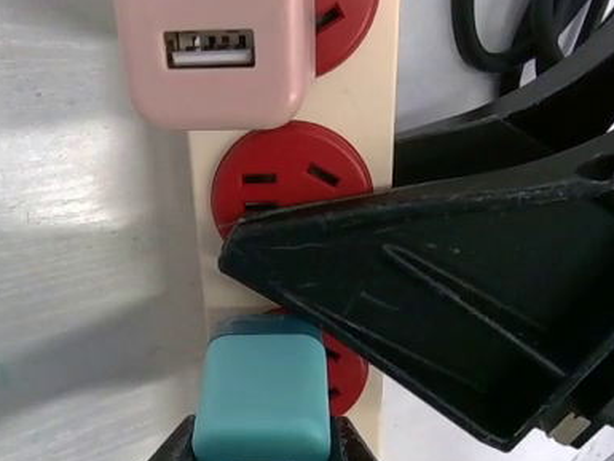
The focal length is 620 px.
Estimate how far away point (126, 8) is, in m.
0.100
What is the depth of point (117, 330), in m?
0.164
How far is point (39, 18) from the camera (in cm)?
12.7
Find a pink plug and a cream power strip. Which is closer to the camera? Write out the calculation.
Pink plug: at (216, 18), depth ≈ 10.1 cm
Cream power strip: at (204, 171), depth ≈ 13.6 cm
Depths: 10.1 < 13.6
Closer to the camera: pink plug
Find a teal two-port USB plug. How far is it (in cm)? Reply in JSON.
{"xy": [260, 450], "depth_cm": 11.4}
